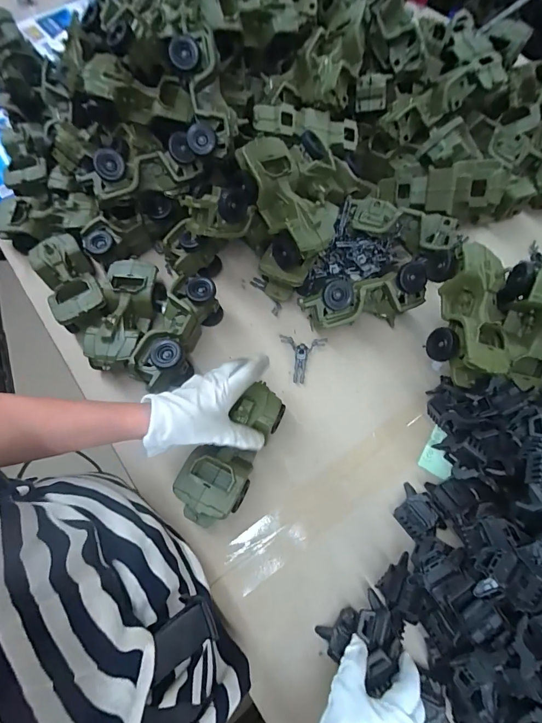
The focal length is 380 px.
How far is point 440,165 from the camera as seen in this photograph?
22.86 inches

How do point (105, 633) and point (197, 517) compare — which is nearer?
point (105, 633)

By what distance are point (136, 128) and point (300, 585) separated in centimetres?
73.9

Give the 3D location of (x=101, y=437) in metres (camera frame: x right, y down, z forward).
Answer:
(-0.176, 0.079, 0.391)

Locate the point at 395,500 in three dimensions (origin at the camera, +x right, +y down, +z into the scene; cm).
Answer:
(16.6, 18.5, 50.3)

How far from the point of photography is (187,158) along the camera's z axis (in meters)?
0.586

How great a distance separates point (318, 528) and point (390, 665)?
15.5 cm

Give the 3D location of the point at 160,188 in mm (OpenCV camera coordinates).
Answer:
(-179, -281, 613)

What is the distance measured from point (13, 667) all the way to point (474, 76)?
0.935 meters

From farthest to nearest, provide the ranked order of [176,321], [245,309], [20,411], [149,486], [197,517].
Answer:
1. [245,309]
2. [176,321]
3. [149,486]
4. [197,517]
5. [20,411]

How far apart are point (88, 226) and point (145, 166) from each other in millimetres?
136

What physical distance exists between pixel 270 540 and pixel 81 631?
0.948ft

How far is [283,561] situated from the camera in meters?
0.483

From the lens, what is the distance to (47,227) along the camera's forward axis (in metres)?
0.651

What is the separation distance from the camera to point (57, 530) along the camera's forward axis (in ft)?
0.877

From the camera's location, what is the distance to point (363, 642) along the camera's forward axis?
1.351 ft

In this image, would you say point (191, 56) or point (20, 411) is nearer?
point (20, 411)

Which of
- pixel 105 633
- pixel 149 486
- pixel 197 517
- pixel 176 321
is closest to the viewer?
pixel 105 633

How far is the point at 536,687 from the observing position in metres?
0.331

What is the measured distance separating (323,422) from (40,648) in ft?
1.363

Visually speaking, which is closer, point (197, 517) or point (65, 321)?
point (197, 517)

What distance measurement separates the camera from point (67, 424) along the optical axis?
14.42 inches

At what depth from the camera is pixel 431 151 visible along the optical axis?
1.946ft
